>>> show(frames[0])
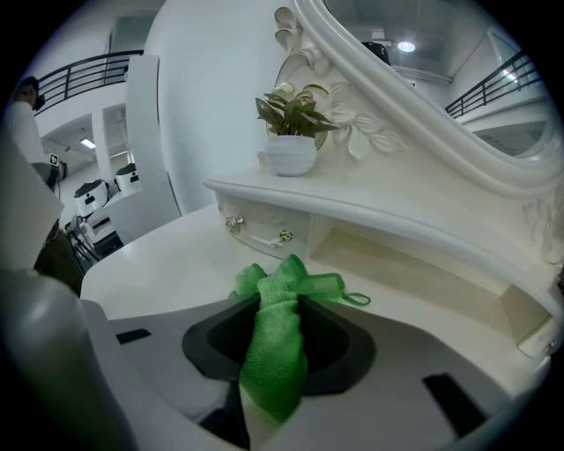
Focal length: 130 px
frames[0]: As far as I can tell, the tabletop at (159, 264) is 15 centimeters from the camera.
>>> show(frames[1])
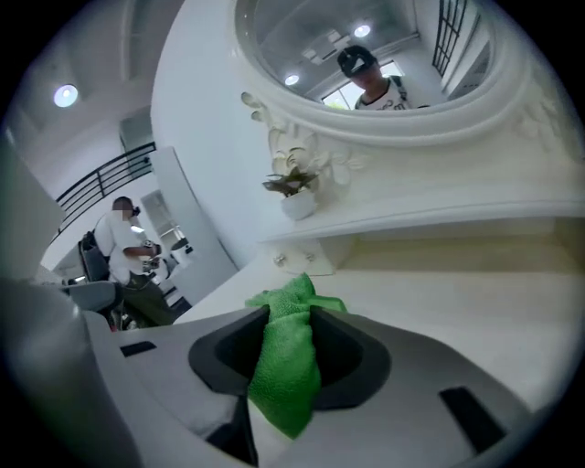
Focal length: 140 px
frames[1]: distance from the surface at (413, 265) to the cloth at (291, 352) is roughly 18 centimeters
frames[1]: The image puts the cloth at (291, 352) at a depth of 8 centimeters.
